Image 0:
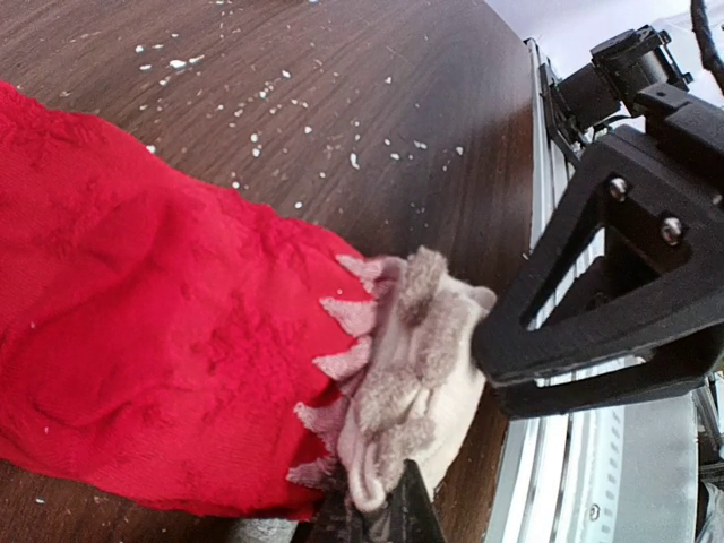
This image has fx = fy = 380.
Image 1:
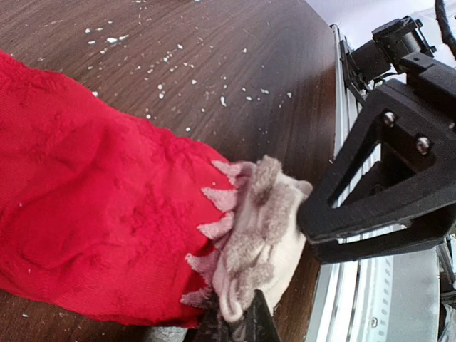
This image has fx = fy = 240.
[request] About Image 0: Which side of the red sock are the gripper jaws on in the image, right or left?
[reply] Right
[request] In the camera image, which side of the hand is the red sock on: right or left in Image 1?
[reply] Left
